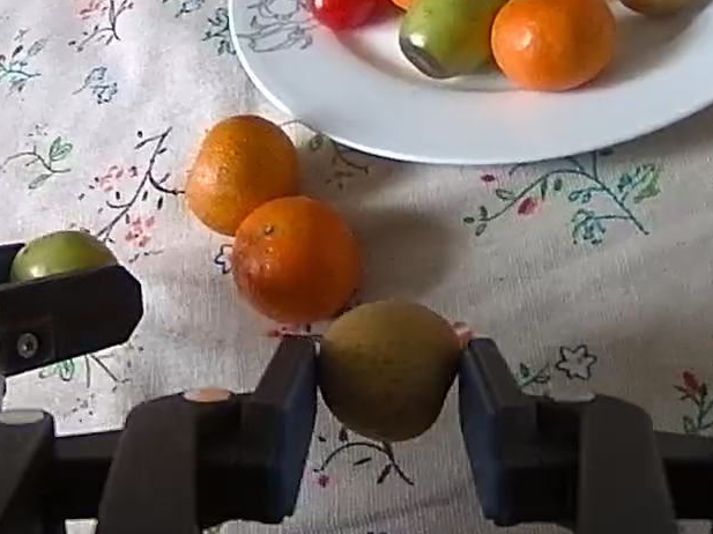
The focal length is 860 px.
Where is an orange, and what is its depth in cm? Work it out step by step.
Position in the image: (294, 257)
Endpoints: (230, 260), (359, 260)
Apparent size = 359 - 230 = 129 px
Physical size ≈ 3.2 cm
Distance = focal length * physical size / apparent size = 860 * 3.2 / 129 = 21.3 cm
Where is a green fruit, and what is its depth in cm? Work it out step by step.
Position in the image: (448, 22)
Endpoints: (409, 9), (490, 33)
Apparent size = sqrt((490 - 409)^2 + (33 - 9)^2) = 84 px
Physical size ≈ 2.4 cm
Distance = focal length * physical size / apparent size = 860 * 2.4 / 84 = 24.6 cm
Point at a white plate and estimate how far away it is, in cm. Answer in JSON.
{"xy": [351, 84], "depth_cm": 25.5}
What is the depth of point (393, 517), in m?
0.18
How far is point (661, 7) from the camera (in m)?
0.23
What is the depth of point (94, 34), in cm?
33.8
